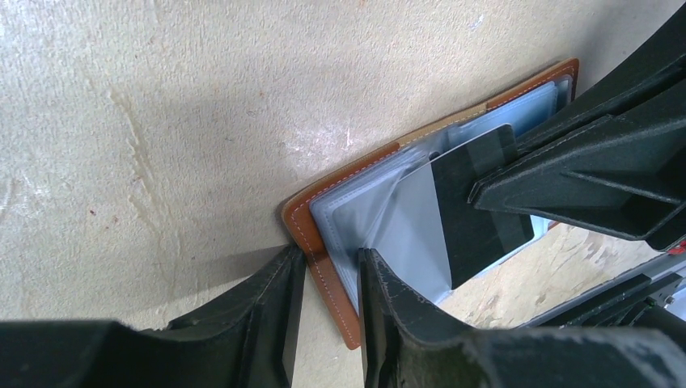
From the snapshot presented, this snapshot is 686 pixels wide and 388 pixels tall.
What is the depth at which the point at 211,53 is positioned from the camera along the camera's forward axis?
0.10m

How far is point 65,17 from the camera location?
8.5 cm

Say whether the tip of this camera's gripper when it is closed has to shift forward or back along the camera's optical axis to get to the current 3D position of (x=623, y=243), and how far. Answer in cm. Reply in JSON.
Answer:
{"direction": "forward", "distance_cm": 18.7}

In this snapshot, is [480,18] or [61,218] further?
[480,18]

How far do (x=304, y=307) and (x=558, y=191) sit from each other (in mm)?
128

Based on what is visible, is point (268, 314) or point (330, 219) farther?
point (330, 219)

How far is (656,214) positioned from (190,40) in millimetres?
190

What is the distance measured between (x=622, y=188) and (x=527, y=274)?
14.3cm

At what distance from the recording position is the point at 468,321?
10.17 inches

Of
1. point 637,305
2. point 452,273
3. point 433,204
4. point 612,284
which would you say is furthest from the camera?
point 637,305

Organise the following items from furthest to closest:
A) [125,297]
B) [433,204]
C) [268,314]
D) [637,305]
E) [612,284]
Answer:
[637,305] > [612,284] > [433,204] > [125,297] > [268,314]

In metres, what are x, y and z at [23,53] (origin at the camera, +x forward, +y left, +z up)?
(0.084, 0.079, 0.035)

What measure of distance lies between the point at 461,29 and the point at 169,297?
156 millimetres

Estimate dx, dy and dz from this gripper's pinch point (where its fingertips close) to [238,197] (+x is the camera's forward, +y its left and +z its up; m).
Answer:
(-0.021, 0.033, 0.024)

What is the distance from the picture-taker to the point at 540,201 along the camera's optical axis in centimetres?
15.4

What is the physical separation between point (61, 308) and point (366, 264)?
0.10 meters

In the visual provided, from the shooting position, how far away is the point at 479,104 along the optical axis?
156 mm

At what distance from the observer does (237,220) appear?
13.2cm

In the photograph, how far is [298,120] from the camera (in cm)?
12.4

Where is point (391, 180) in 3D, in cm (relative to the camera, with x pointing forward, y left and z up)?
(14.1, -1.8, 0.7)

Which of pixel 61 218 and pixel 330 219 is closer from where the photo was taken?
pixel 61 218

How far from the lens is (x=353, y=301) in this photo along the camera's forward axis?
0.543ft

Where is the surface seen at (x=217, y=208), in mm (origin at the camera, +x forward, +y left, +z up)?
(126, 48, -4)

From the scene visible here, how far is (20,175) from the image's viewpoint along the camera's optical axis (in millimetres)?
95

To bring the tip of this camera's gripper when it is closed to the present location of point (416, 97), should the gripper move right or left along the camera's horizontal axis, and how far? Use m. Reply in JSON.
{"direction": "right", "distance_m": 0.036}

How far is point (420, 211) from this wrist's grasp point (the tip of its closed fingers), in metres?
0.04

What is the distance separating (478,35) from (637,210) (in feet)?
0.34
